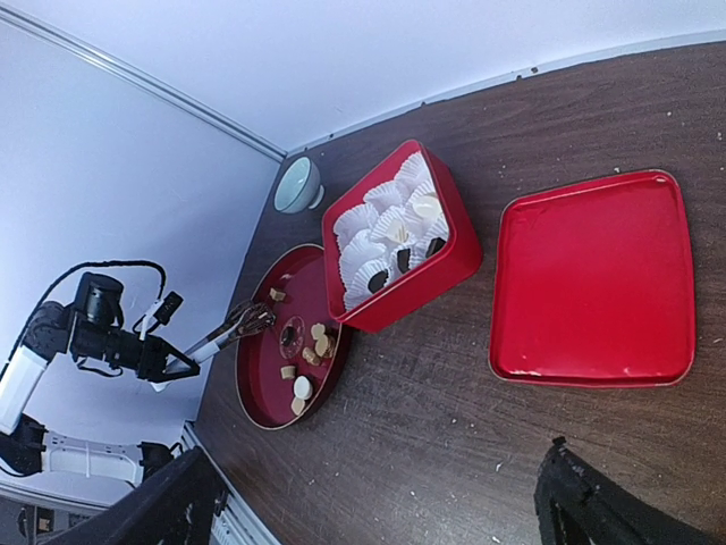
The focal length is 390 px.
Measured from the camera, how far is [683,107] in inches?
10.42

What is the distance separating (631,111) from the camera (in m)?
0.309

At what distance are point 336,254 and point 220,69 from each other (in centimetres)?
48.4

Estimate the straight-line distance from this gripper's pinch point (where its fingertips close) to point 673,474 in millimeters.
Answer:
259

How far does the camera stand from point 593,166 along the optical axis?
1.077ft

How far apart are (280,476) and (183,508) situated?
0.504 meters

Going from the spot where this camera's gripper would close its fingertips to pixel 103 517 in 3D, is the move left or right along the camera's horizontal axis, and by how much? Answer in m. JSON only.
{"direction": "left", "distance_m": 0.056}

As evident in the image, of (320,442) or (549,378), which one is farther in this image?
(320,442)

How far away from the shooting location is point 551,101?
39.1 cm

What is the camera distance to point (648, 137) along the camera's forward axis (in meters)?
0.290

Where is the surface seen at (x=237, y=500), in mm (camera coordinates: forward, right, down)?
(564, -229, 402)

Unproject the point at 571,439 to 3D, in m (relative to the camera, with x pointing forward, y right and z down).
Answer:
(0.262, 0.165, 0.138)

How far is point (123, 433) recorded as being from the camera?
728 mm

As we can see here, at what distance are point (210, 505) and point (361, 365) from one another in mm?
387

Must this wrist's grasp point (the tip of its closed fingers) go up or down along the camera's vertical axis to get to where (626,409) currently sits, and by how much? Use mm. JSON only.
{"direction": "down", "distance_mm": 53}

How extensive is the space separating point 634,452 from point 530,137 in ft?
1.121

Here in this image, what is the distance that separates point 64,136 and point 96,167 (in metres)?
0.112

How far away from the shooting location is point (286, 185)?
715 mm

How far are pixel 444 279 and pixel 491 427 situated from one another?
0.519 ft

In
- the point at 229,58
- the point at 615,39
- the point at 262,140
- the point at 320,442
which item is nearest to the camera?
the point at 615,39

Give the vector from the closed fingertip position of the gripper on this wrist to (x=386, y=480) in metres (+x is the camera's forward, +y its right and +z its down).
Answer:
(0.286, 0.018, 0.176)

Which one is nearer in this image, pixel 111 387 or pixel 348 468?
pixel 348 468

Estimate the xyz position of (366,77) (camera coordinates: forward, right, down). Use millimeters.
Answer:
(594, -3, -323)

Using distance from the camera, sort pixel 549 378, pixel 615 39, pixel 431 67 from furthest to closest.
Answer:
1. pixel 431 67
2. pixel 615 39
3. pixel 549 378

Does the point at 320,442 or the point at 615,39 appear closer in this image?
the point at 615,39

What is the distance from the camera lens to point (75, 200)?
65.6 centimetres

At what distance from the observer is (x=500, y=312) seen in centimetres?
35.3
